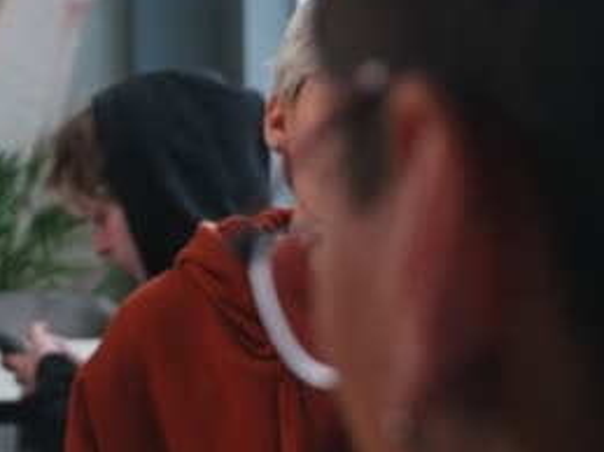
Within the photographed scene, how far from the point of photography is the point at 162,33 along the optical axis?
4861 mm

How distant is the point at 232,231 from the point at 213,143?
3.31 ft

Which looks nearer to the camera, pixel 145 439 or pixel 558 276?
pixel 558 276

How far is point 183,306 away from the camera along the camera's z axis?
1.62m

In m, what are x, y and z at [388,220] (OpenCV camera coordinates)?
(0.02, 0.00, 0.44)

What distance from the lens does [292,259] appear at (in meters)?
1.08

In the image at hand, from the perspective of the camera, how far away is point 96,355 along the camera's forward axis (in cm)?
164

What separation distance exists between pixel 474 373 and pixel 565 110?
79 millimetres

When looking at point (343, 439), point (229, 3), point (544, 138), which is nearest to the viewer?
point (544, 138)

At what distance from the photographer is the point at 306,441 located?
60.3 inches

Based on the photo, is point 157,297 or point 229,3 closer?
point 157,297

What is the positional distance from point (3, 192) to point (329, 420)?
331 cm

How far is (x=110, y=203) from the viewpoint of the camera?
2662 millimetres

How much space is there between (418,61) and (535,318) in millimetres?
78

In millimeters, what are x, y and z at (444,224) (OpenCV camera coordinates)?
(38, 0, 414)

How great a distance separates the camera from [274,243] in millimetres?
803

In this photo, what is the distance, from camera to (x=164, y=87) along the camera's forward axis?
2.53m

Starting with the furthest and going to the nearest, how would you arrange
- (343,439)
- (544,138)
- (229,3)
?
(229,3) > (343,439) > (544,138)

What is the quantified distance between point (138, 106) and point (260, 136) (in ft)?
0.66

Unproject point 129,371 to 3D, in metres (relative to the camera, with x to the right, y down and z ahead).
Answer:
(-0.17, 0.15, 1.61)

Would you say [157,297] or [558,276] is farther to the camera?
[157,297]

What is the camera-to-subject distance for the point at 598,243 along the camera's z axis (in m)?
0.41

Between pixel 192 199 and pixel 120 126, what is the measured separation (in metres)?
0.19
